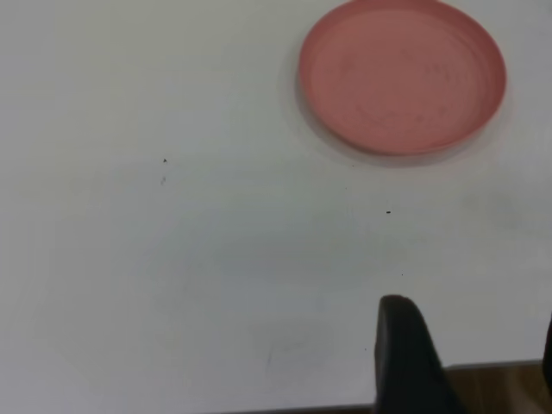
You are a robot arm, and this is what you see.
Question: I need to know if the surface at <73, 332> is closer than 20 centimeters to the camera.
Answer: no

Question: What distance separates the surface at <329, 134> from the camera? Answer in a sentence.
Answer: It's 48.9 centimeters away.

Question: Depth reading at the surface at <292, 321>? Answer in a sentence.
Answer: It's about 42.3 centimeters away.

